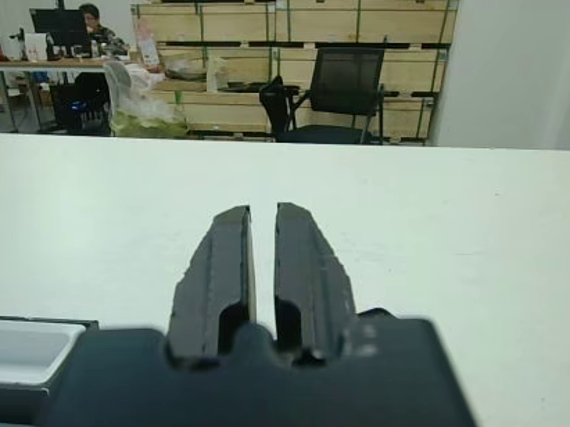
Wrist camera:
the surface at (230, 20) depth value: 321 centimeters.
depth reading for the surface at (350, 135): 257 centimeters.
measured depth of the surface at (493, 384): 21 centimeters.
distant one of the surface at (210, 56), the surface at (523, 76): The surface at (210, 56).
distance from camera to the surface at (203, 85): 322 centimeters.
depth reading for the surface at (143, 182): 49 centimeters.
